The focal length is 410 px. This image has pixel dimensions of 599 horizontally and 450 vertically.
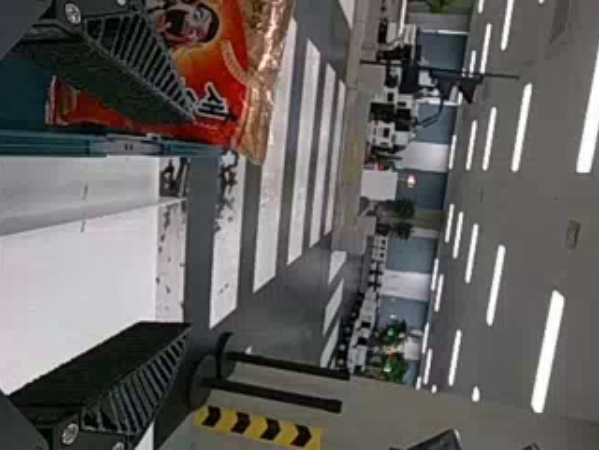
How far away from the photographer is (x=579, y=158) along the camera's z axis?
3.556 meters

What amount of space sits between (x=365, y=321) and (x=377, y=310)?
10.177ft

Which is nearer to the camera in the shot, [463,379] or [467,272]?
[463,379]

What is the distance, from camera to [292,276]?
177.18 inches

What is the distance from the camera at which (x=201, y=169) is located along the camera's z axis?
224.0 centimetres

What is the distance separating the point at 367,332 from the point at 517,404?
5.638 metres

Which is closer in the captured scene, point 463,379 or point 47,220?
point 47,220

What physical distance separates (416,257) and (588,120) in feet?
36.396

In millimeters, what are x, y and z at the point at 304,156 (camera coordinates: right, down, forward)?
(59, -723, 4299)

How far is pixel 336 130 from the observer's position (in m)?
5.771

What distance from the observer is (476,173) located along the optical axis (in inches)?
344.19

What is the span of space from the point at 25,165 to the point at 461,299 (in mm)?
9213

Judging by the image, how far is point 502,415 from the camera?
8.764 feet

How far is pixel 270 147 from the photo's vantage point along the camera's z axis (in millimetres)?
3246

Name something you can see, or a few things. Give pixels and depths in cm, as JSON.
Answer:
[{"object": "orange-red bag", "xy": [233, 64], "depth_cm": 35.8}]

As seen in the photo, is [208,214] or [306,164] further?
[306,164]

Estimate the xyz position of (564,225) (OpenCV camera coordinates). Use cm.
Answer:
(261.9, 0.9, 378.0)

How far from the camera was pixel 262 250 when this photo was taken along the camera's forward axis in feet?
11.194
